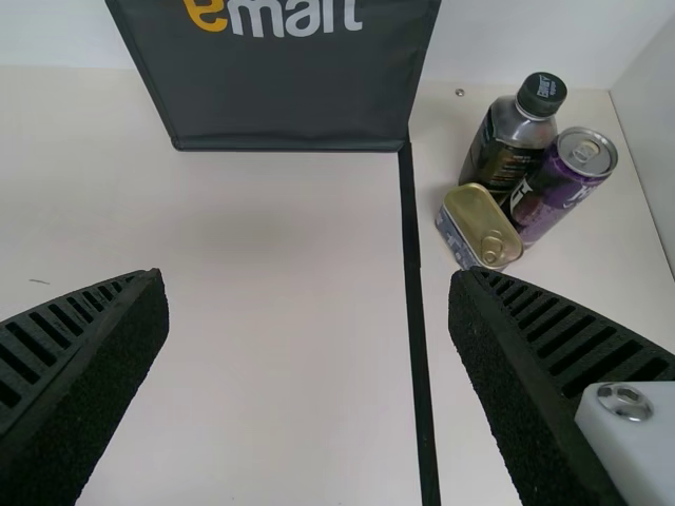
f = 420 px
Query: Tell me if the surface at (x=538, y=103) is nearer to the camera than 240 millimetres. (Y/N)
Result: N.
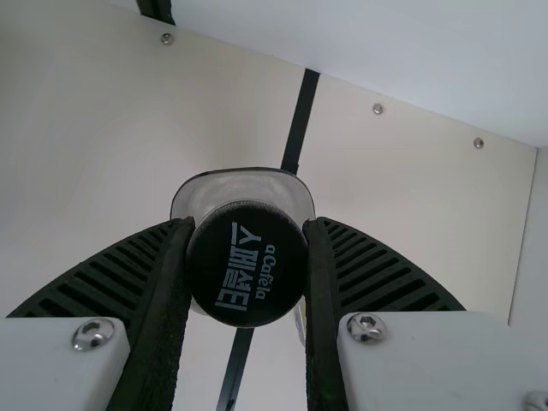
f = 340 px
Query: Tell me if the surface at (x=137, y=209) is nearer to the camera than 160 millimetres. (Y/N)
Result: N.
